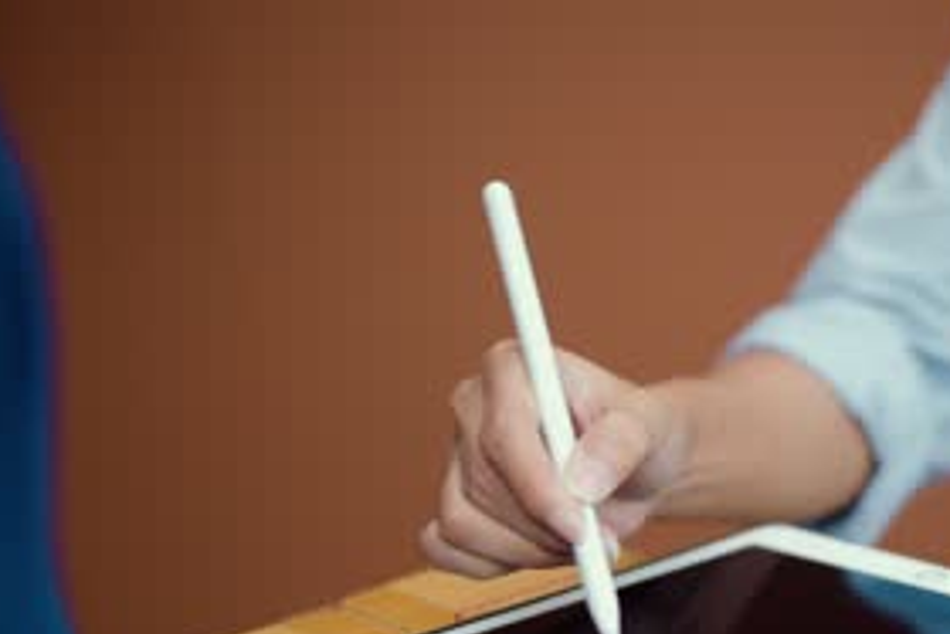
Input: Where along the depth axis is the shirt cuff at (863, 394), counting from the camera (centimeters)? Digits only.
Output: 122.4
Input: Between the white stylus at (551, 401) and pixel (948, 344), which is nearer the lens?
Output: white stylus at (551, 401)
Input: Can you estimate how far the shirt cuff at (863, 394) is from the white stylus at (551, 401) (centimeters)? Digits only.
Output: 30.9
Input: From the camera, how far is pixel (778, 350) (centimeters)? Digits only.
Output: 123.1
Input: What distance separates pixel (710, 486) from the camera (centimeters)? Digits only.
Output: 114.7
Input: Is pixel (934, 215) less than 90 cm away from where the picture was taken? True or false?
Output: false
